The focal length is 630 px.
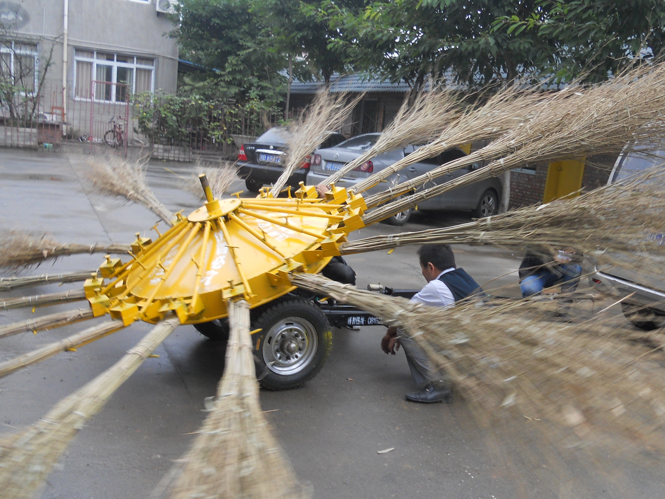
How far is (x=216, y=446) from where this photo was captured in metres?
1.92

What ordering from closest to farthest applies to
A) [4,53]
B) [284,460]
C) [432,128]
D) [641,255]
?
[284,460] → [641,255] → [432,128] → [4,53]

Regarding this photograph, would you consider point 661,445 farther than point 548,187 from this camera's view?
No

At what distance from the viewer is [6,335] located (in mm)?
3200

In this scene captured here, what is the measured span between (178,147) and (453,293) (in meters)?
16.2

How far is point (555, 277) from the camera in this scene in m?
3.33

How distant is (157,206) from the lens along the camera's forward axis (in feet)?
16.8

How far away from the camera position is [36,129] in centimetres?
1832

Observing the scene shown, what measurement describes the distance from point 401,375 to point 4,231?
10.5 feet

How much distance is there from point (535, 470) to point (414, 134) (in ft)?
11.0

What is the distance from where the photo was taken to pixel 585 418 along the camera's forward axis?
2242mm

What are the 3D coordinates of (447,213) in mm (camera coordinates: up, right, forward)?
(728, 2334, 12696)

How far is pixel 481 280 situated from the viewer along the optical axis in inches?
307

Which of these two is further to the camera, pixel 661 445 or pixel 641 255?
pixel 641 255

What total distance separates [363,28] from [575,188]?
19.1 ft

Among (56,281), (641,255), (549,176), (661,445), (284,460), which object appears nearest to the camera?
(661,445)

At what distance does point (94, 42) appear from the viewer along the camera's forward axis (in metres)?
22.3

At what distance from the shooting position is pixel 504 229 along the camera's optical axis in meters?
3.64

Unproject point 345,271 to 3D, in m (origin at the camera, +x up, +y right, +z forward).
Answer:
(-0.17, 0.10, 4.78)

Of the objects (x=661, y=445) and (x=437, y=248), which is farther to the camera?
(x=437, y=248)

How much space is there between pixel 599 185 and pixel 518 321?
2279mm

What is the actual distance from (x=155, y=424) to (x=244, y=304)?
924mm

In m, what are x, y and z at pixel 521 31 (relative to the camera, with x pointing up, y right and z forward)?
(3.19, 2.78, 9.26)
